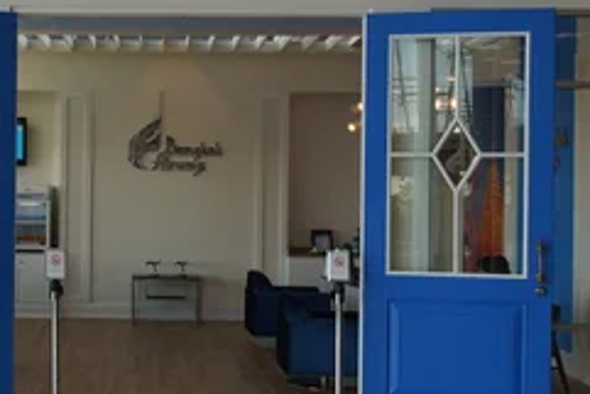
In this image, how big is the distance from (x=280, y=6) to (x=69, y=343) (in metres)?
4.85

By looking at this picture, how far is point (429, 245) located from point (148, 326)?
5909 mm

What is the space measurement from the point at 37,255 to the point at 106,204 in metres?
1.01

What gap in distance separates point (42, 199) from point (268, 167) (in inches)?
105

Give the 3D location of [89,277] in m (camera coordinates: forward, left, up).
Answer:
(13.35, 2.41, -0.95)

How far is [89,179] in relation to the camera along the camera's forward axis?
13304 millimetres

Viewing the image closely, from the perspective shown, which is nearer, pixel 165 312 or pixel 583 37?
pixel 583 37

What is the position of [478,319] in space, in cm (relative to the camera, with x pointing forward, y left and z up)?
(705, -107, -72)

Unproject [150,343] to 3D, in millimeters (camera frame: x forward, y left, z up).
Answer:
(11041, 1391, -1422)

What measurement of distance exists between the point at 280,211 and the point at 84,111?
2577 millimetres

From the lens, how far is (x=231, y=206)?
1356 cm

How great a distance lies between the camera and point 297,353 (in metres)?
8.67

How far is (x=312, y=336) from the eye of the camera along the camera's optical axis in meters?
8.65

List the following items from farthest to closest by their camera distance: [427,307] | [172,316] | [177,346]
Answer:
[172,316]
[177,346]
[427,307]

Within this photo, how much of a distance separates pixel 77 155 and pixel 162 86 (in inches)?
50.9

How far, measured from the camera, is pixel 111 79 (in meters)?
13.4

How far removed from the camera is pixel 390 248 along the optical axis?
7.17m

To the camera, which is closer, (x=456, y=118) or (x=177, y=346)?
(x=456, y=118)

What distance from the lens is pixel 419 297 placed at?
7115 mm

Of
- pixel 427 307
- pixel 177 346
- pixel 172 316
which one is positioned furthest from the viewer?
pixel 172 316

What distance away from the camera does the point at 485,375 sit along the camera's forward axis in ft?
23.1

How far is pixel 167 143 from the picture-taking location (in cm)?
1343

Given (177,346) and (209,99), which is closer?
(177,346)
